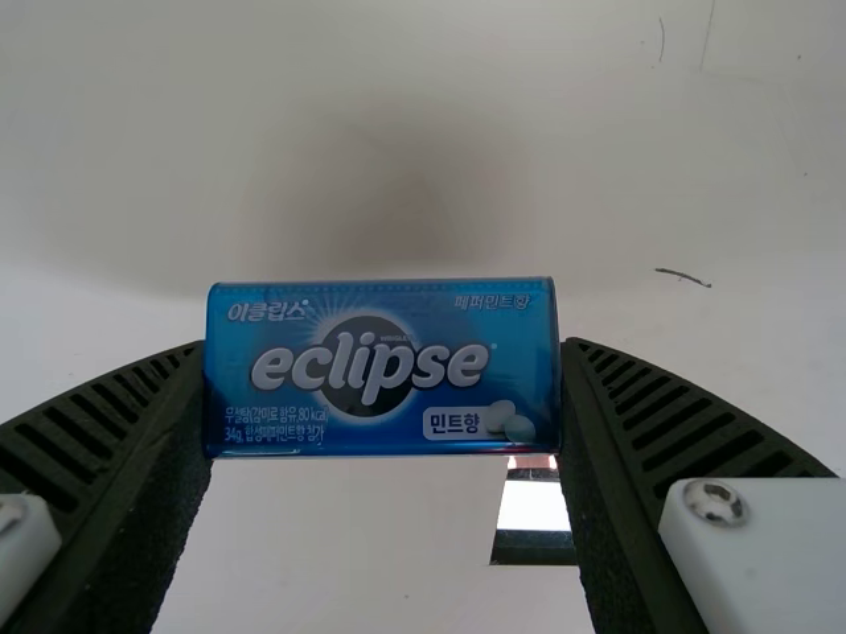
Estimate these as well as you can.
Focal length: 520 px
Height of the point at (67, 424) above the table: 7.5 centimetres
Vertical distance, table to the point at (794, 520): 11.2 centimetres
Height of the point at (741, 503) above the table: 10.9 centimetres
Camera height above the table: 16.2 centimetres
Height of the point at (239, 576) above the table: 0.0 centimetres
